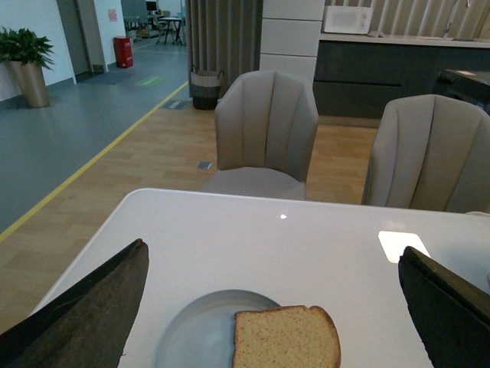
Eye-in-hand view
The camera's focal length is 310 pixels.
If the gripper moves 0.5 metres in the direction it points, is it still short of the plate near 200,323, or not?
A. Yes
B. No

B

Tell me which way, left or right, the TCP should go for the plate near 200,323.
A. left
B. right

A

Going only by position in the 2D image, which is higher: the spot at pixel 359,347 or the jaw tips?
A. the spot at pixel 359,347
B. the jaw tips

B

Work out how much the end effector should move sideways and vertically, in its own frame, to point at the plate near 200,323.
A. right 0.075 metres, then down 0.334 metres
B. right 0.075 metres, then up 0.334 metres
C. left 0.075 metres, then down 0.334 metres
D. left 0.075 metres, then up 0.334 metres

C

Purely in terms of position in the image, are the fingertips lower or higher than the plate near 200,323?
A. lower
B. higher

B

